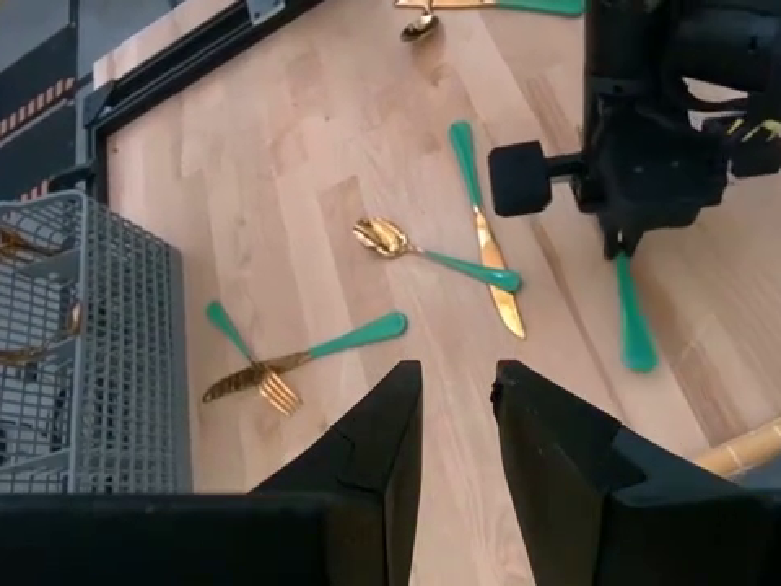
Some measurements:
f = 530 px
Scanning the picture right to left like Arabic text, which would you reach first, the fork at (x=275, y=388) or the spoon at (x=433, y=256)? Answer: The spoon.
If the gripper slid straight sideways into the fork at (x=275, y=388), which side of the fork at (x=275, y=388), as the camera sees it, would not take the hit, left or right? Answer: Left.
